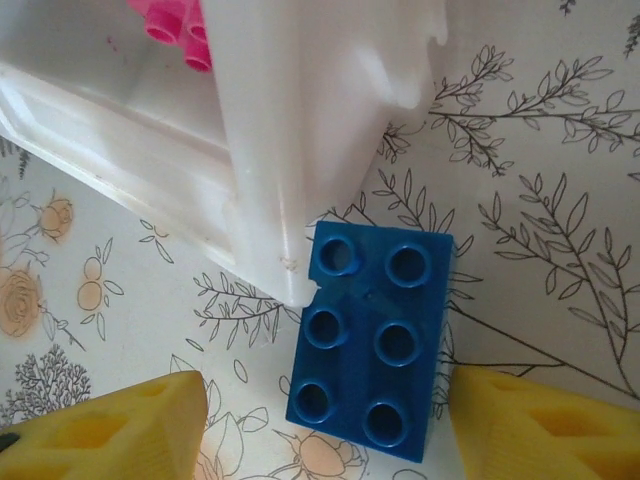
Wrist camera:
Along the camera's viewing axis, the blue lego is 3.3 inches out.
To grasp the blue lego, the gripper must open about 1.1 inches.
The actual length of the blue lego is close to 1.8 inches.
